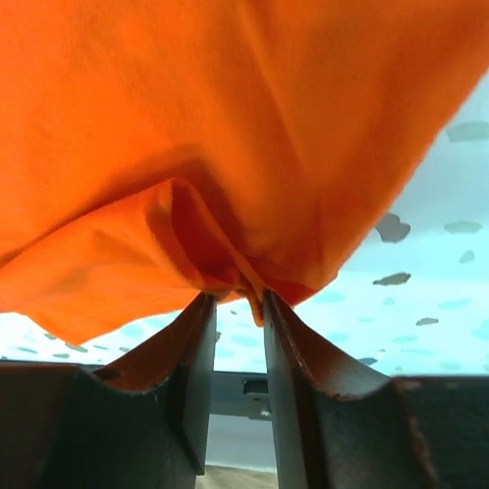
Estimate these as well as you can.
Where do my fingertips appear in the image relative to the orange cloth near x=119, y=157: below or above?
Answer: below
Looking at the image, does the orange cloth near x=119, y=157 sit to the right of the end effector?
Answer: no
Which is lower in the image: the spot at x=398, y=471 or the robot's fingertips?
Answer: the spot at x=398, y=471
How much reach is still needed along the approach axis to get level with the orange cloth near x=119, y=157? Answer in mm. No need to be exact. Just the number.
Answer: 18
